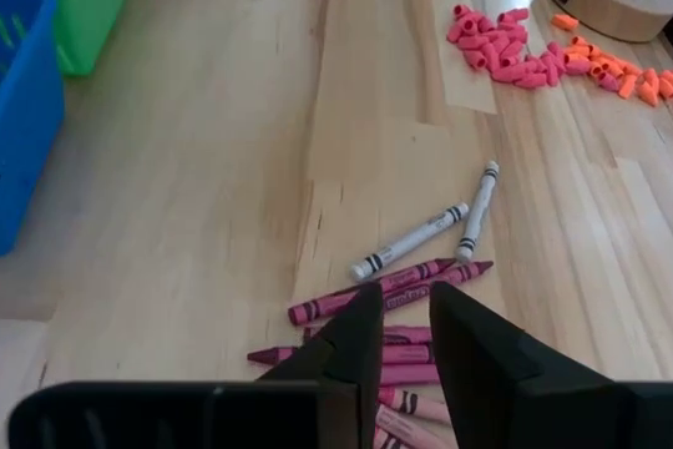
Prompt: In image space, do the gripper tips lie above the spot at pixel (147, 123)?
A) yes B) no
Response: B

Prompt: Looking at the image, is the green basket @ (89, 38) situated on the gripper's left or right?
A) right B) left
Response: B

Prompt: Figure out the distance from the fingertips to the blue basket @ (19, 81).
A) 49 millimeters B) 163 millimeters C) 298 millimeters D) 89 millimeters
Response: B

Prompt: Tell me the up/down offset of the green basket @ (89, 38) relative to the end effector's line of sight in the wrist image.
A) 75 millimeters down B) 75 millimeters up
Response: B

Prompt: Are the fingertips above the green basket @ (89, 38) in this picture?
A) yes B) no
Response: B

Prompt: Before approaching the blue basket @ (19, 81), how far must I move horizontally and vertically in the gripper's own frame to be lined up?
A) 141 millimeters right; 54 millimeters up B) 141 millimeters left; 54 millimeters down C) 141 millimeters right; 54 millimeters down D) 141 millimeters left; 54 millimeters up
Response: D

